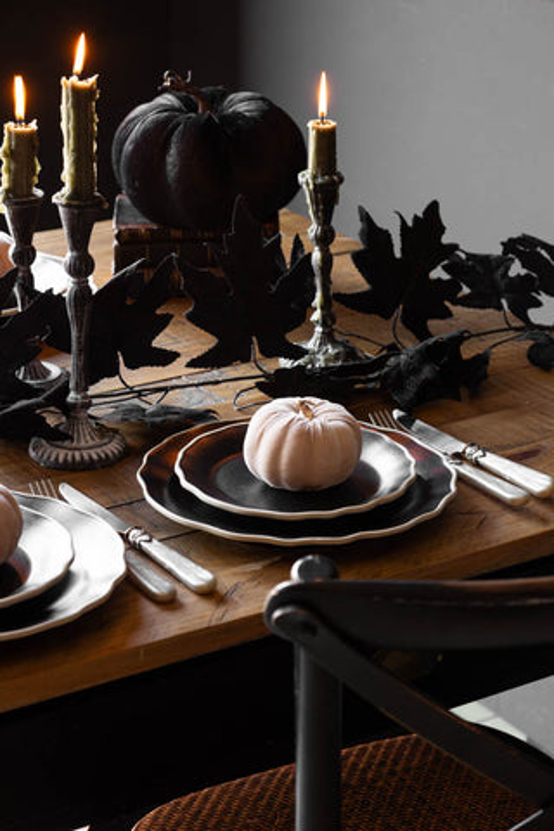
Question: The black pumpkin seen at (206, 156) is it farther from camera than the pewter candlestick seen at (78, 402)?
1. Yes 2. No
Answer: 1

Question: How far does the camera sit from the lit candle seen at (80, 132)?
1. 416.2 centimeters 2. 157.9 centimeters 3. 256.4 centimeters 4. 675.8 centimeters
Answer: 2

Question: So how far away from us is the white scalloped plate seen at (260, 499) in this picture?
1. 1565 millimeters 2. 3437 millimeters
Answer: 1

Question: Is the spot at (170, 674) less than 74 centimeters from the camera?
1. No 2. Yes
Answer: 1

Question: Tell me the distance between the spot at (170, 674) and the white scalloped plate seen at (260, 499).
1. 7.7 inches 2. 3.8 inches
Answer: 1

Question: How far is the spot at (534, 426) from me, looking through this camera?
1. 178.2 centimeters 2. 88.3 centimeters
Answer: 1

